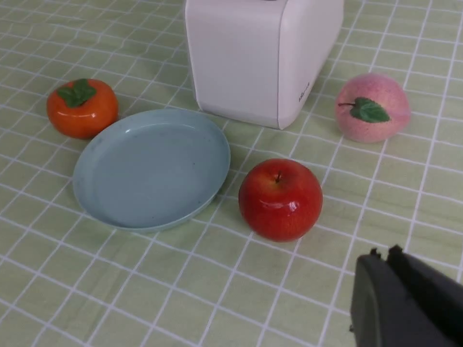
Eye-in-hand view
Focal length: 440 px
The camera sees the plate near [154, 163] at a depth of 53.7 centimeters.
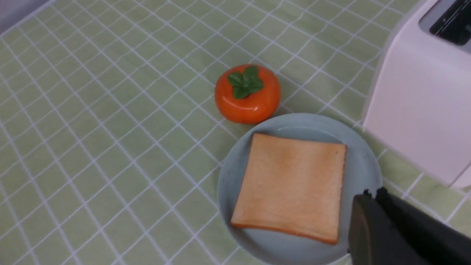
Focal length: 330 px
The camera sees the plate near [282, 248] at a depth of 36.7 centimeters.
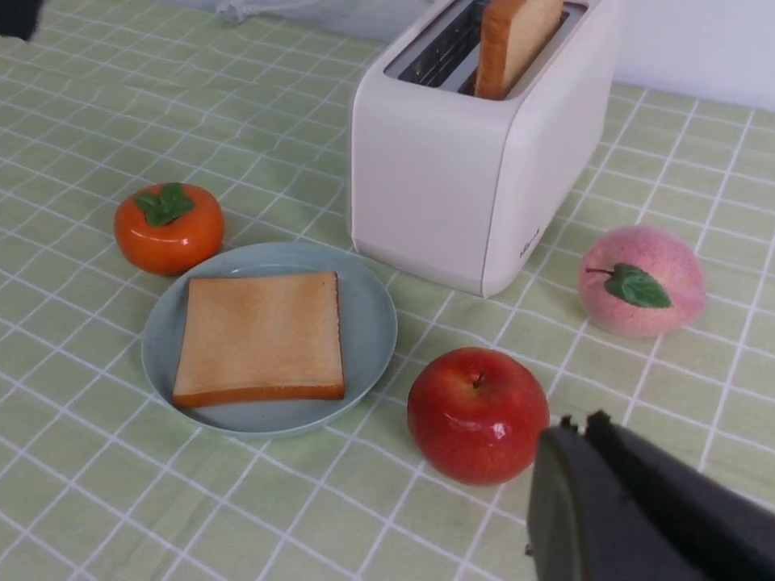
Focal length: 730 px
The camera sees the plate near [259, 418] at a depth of 49.8 centimeters.
